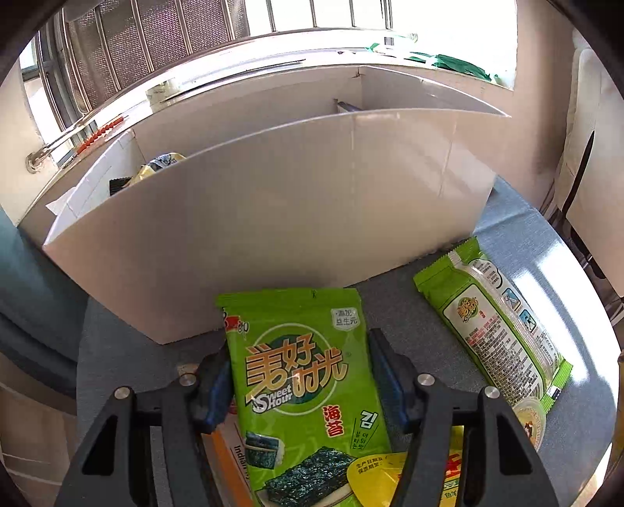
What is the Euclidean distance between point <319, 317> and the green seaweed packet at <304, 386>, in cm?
3.2 centimeters
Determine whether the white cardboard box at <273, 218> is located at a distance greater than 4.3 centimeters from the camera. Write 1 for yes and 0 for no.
1
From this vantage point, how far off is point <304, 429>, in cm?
8.2 centimeters
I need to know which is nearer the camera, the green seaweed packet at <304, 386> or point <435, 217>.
The green seaweed packet at <304, 386>
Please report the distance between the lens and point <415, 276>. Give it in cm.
15.8 centimeters
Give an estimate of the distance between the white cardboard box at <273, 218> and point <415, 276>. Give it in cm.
11.4 centimeters
